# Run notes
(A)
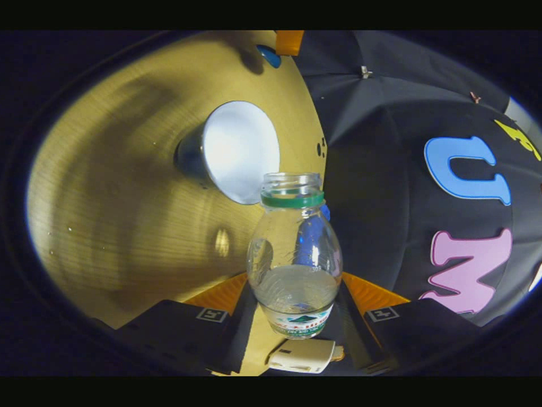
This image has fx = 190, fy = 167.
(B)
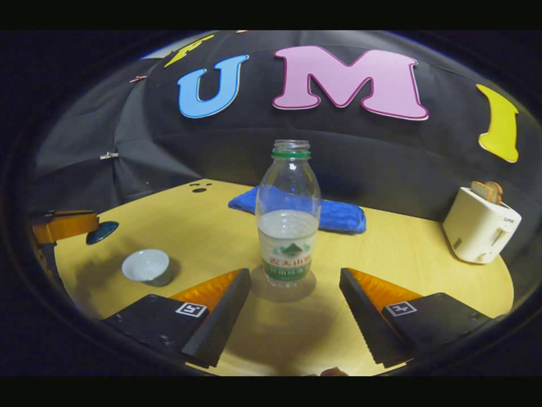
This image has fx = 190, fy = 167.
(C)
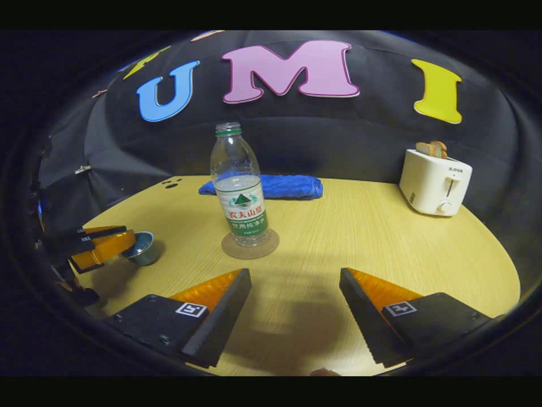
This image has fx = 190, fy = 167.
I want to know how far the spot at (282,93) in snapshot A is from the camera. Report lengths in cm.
~27.7 cm.

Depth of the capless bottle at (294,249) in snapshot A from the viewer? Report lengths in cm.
~9.1 cm.

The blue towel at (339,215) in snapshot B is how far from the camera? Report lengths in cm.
~39.2 cm.

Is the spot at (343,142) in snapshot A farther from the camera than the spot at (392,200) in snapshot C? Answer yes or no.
Yes.

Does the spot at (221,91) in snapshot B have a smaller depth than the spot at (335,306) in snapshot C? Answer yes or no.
No.

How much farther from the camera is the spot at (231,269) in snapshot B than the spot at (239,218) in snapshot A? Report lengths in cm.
6.4 cm.

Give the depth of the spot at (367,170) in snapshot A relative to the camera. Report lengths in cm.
~50.4 cm.

